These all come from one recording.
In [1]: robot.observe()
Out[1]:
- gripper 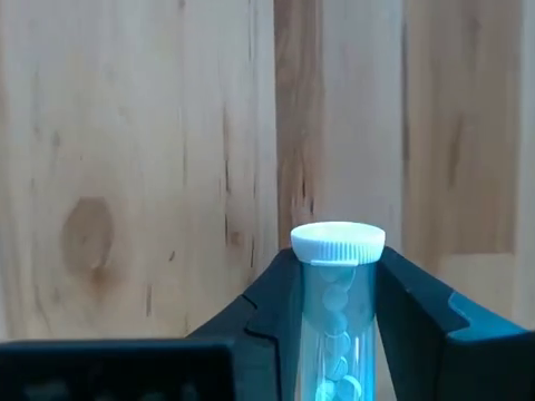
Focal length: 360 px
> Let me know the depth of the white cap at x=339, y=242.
91 mm
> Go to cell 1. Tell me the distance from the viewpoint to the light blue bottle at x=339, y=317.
96 mm
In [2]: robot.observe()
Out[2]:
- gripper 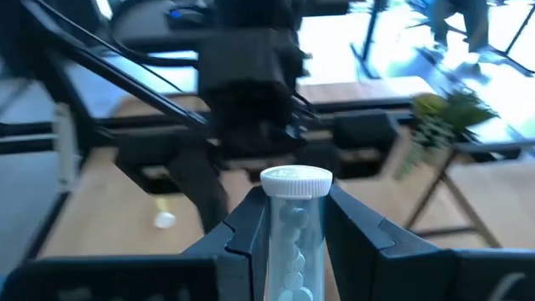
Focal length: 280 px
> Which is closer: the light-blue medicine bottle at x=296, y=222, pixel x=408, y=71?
the light-blue medicine bottle at x=296, y=222
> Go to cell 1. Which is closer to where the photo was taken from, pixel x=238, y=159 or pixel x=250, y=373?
pixel x=250, y=373
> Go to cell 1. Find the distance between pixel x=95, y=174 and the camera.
127 mm
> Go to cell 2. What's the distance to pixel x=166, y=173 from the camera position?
187 mm
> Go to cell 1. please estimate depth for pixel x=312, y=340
100 mm
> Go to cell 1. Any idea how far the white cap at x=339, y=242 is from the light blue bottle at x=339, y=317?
21 mm
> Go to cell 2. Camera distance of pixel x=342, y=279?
80 mm
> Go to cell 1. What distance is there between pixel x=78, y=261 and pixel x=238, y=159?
64 mm
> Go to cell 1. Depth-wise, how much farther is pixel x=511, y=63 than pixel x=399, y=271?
35 mm
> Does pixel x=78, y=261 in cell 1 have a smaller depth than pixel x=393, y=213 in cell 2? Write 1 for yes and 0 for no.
1
